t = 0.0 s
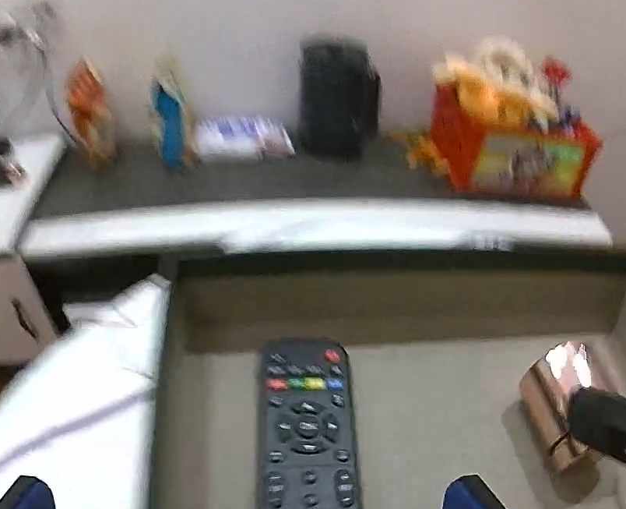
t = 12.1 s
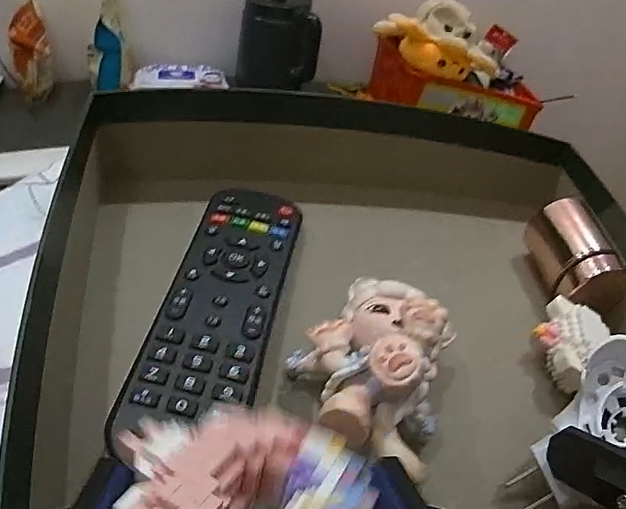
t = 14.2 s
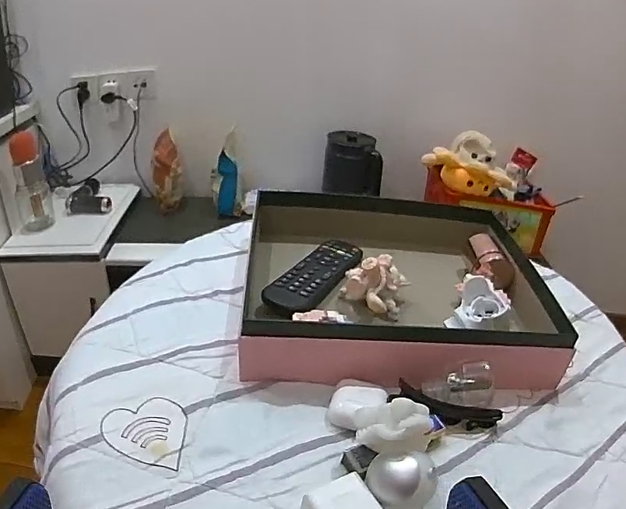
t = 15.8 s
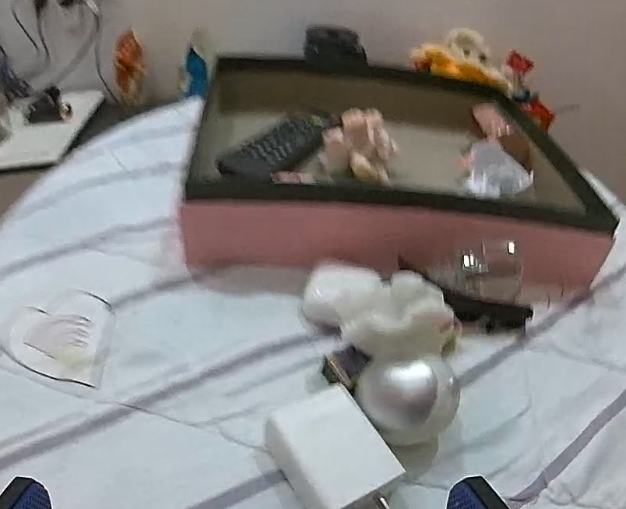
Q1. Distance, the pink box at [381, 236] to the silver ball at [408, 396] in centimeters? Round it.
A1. 11 centimetres

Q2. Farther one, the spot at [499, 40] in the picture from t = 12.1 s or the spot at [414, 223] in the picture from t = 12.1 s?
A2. The spot at [499, 40] in the picture from t = 12.1 s

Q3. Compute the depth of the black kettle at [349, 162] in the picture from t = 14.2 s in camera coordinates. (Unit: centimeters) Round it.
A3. 121 centimetres

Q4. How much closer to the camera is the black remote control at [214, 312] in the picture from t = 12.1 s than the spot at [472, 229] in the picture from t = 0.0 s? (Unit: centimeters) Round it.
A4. 68 centimetres

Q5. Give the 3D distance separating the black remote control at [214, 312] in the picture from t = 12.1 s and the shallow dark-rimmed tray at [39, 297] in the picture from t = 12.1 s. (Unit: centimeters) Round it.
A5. 7 centimetres

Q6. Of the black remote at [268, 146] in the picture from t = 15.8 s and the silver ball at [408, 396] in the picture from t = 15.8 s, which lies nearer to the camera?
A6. The silver ball

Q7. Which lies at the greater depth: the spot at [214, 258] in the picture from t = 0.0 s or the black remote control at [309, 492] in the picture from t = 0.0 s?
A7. The spot at [214, 258] in the picture from t = 0.0 s

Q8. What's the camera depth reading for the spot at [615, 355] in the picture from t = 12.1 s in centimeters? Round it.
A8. 16 centimetres

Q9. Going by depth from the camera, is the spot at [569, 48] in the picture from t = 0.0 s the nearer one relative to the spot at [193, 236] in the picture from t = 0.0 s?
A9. No

